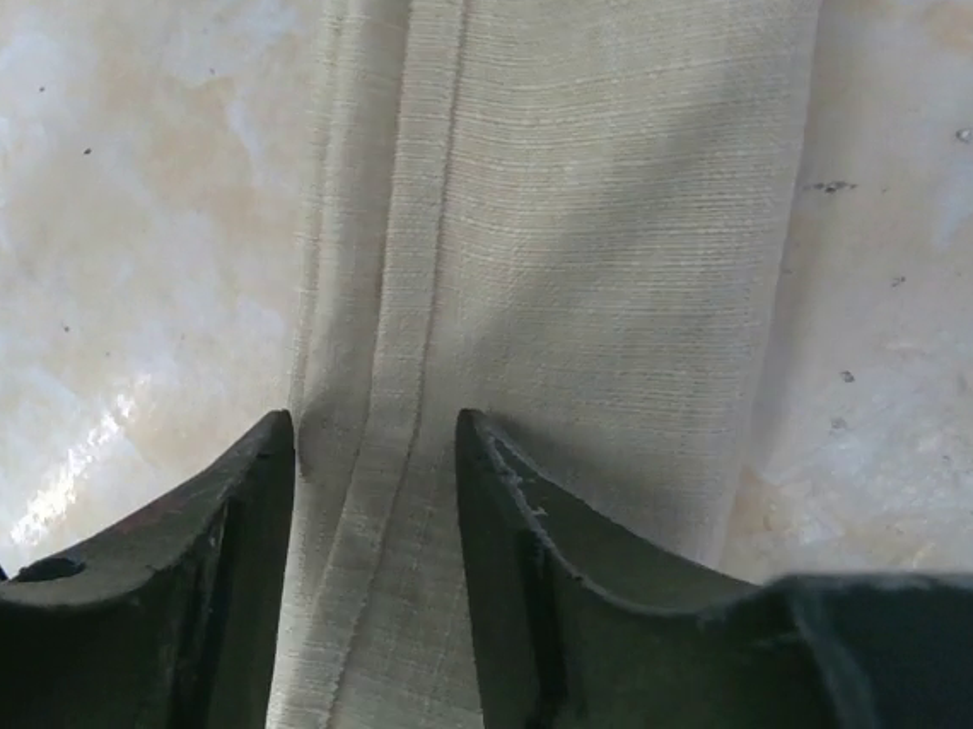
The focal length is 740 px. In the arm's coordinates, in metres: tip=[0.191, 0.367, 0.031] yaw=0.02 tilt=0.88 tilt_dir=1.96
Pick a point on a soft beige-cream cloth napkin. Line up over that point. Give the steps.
Soft beige-cream cloth napkin: pixel (567, 46)
Where the gripper would land: (400, 414)
Error right in the image ≈ 0.035 m
Error up in the image ≈ 0.073 m
Image right, in the arm's axes = (cos(yaw), sin(yaw)) = (cos(0.02), sin(0.02)) = (1.000, 0.020)
Image up, in the arm's axes = (-sin(yaw), cos(yaw)) = (-0.020, 1.000)
Move = error right × image right + error up × image up = 0.035 × (1.000, 0.020) + 0.073 × (-0.020, 1.000) = (0.034, 0.074) m
Goal = tip + move = (0.191, 0.367) + (0.034, 0.074) = (0.225, 0.441) m
Length of the move = √(0.034² + 0.074²) = 0.081 m
Lined up already (within 0.02 m)? 0.081 ≥ 0.02, so no
